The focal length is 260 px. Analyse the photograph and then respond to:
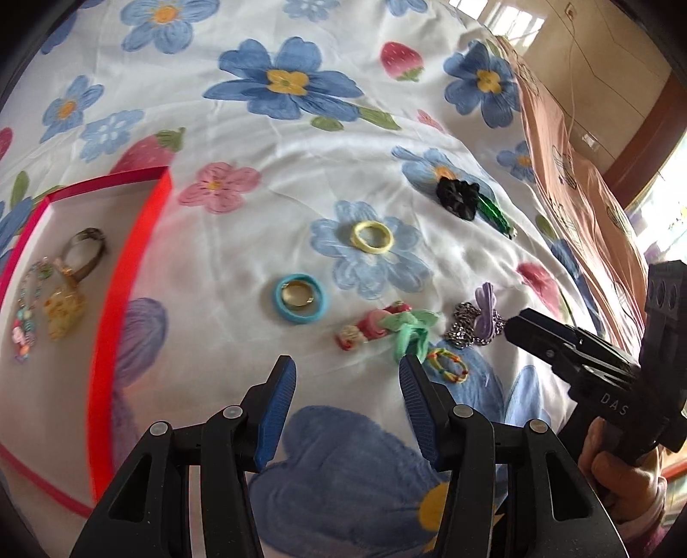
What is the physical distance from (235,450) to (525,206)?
2.204 ft

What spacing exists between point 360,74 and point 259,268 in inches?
19.98

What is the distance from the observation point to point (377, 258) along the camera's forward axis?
0.748 feet

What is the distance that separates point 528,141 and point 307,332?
0.73 metres

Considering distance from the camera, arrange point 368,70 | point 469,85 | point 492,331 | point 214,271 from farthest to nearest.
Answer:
point 469,85
point 368,70
point 492,331
point 214,271

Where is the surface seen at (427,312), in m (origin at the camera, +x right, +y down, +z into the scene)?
(0.056, 0.013, 0.179)

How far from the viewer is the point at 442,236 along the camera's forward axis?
27.0cm

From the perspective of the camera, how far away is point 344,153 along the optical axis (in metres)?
0.29

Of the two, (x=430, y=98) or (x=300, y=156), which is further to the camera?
(x=430, y=98)

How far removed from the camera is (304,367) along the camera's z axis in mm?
158

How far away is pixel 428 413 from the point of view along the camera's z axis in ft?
0.25

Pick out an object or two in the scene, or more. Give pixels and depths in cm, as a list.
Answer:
- floral bedsheet (267, 142): 26.4 cm

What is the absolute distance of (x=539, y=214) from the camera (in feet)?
1.60

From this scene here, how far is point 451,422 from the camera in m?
0.07

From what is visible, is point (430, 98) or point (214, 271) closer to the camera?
point (214, 271)

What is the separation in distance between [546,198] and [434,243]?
563mm

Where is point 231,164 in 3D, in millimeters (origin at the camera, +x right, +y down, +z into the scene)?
(-124, -138, 238)

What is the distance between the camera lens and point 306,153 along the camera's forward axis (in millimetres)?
273
